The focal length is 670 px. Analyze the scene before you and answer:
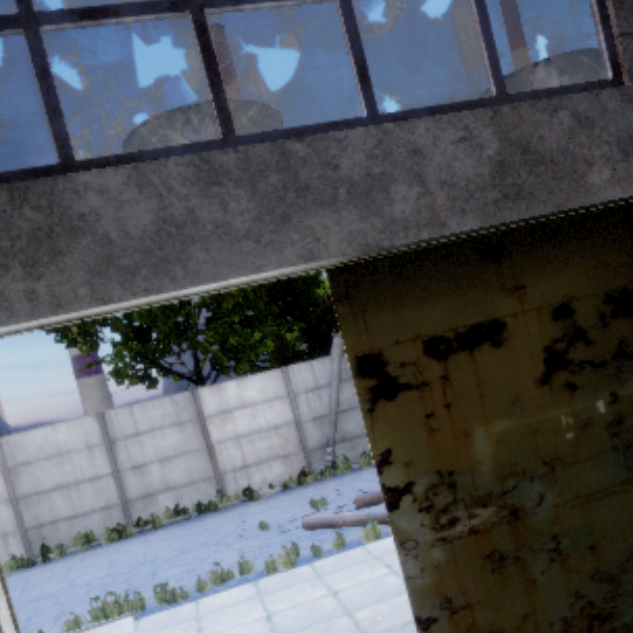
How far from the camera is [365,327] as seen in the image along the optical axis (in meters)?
5.19

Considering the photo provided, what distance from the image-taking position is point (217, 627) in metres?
9.34

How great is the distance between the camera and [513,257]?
217 inches

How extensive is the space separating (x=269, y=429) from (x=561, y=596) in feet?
54.8

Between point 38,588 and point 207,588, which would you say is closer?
point 207,588

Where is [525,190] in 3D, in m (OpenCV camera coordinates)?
(1.69, -0.97, 5.37)

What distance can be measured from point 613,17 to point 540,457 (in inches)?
146

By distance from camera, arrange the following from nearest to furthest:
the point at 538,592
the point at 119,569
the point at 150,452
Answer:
the point at 538,592
the point at 119,569
the point at 150,452

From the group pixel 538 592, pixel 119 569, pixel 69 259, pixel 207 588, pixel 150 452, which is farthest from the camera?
pixel 150 452

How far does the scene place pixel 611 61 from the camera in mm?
5742

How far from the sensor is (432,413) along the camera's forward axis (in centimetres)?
520

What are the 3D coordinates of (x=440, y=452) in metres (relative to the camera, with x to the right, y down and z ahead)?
(1.00, 1.11, 5.16)

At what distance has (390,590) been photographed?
29.4 ft

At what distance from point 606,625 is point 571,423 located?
1.77m

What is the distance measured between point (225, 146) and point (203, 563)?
10819mm

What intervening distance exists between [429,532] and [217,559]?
31.8ft

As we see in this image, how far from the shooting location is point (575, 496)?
17.5ft

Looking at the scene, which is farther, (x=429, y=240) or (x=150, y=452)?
(x=150, y=452)

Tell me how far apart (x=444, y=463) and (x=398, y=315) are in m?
1.23

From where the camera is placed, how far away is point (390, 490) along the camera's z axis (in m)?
5.05

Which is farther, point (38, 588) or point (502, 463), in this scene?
point (38, 588)

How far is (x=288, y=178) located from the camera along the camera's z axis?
5017 mm

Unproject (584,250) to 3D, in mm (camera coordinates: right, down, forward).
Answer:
(2299, -531, 5640)
